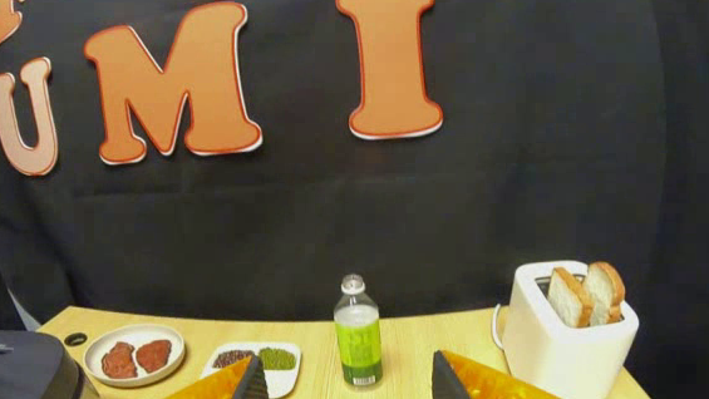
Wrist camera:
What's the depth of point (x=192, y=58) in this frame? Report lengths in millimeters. 641 millimetres.
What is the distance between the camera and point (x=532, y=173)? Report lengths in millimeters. 678 millimetres.
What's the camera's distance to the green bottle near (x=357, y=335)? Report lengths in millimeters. 495 millimetres.
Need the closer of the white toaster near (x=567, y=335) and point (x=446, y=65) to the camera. The white toaster near (x=567, y=335).
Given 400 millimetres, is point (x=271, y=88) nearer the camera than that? No.
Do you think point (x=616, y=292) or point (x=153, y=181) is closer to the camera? Point (x=616, y=292).
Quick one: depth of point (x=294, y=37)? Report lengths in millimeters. 634 millimetres.
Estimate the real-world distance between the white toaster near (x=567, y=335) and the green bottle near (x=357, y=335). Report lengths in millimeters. 262 millimetres.
